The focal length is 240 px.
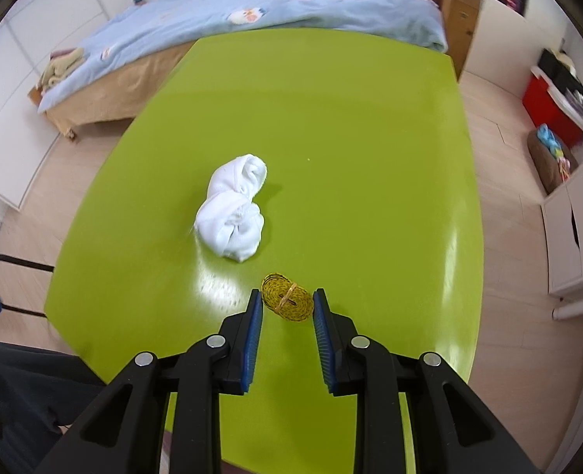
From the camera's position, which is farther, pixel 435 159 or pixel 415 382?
pixel 435 159

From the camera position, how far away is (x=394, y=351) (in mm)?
137

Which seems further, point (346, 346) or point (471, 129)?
point (471, 129)

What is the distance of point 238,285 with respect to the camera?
0.533 feet

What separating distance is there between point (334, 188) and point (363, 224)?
3.7cm

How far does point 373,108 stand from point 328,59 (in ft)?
0.402

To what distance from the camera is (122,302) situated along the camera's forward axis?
0.165 meters

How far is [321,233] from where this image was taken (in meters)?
0.171

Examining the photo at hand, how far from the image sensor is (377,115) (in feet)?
0.698

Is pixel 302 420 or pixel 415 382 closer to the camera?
pixel 415 382

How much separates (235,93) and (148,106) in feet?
0.489

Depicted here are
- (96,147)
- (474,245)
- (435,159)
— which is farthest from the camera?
(96,147)

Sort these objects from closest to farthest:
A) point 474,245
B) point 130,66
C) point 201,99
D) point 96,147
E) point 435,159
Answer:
point 474,245 → point 435,159 → point 201,99 → point 130,66 → point 96,147

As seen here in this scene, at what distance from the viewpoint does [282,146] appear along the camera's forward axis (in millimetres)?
205

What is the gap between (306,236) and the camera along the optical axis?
17.2cm

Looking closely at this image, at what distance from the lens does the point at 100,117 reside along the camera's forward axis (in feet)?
2.322

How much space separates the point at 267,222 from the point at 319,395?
0.129 meters

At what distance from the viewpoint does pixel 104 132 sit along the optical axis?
0.921m

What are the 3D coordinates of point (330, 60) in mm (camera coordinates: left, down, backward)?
(-54, -240, -260)

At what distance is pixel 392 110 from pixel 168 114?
0.889 feet

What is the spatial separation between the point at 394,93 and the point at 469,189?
14.1cm

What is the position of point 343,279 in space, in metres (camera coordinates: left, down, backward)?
(-0.035, 0.029, -0.158)

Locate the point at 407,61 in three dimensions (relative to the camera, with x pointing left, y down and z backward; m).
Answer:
(-0.175, -0.261, -0.255)
